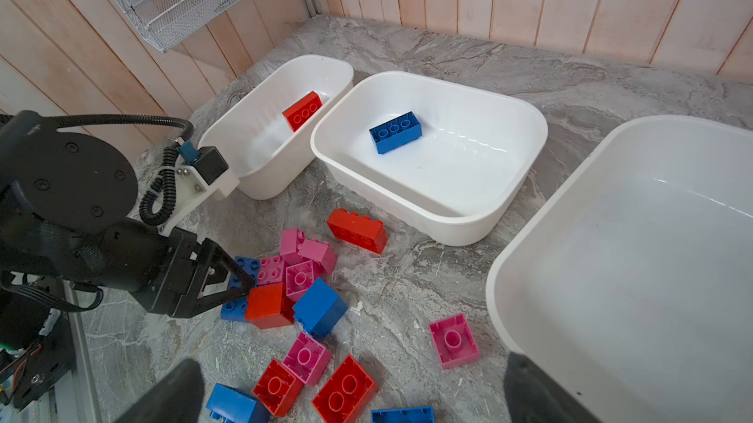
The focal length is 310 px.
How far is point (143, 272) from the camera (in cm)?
26.2
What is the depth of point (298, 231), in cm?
35.7
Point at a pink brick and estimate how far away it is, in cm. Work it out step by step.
Location: (307, 358)
Edges: (290, 349), (324, 370)
Apparent size = √((324 − 290)² + (370 − 349)²) = 40 px
Physical size ≈ 3.6 cm
Distance = focal length × physical size ÷ apparent size = 310 × 3.6 ÷ 40 = 27.9 cm
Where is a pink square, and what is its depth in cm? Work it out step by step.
Location: (450, 332)
Edges: (436, 348), (472, 335)
Apparent size = √((472 − 436)² + (348 − 335)²) = 38 px
Physical size ≈ 3.2 cm
Distance = focal length × physical size ÷ apparent size = 310 × 3.2 ÷ 38 = 26.1 cm
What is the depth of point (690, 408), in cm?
20.5
